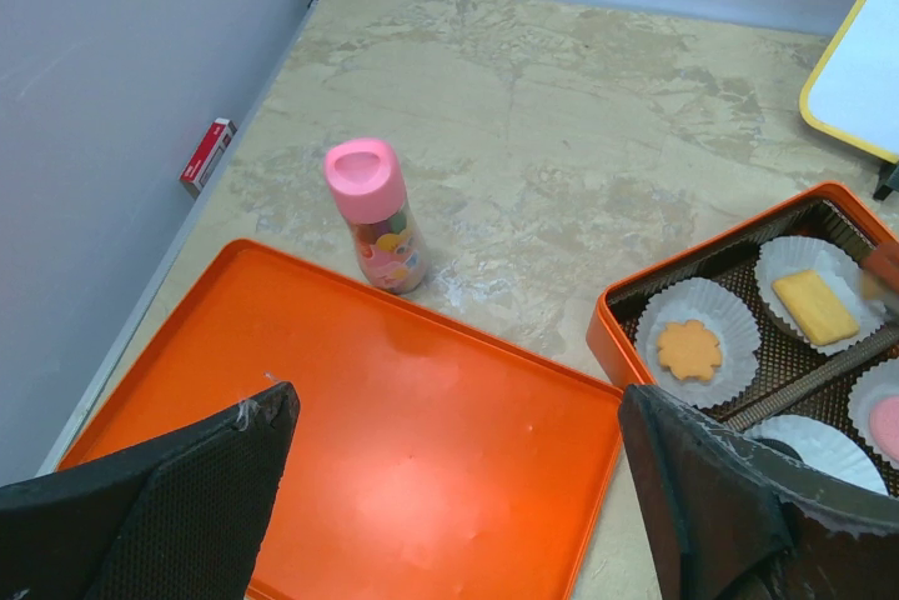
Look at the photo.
In comparison with the pink-capped bottle, is the orange cookie positioned left or right in the photo?
Answer: right
From the orange lid, is the gripper toward the left or right edge of the image?
Answer: right
Answer down or up: on screen, which way is the orange lid from the orange cookie?
Answer: down
